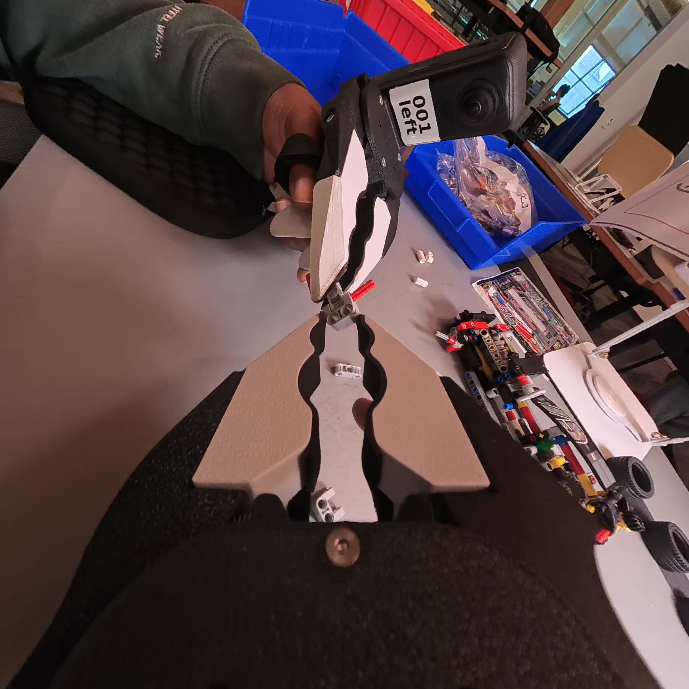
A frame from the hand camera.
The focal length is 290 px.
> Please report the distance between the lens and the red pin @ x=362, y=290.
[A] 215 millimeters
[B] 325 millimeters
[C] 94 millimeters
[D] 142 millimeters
D
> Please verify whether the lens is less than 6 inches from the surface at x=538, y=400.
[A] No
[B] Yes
A
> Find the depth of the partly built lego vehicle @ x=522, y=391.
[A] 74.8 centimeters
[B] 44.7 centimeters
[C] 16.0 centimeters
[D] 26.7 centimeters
D
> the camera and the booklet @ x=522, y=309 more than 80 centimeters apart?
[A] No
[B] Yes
A
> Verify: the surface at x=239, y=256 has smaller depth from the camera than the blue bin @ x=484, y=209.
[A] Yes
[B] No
A
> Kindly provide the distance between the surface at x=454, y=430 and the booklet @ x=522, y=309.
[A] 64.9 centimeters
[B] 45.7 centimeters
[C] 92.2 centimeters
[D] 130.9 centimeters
B
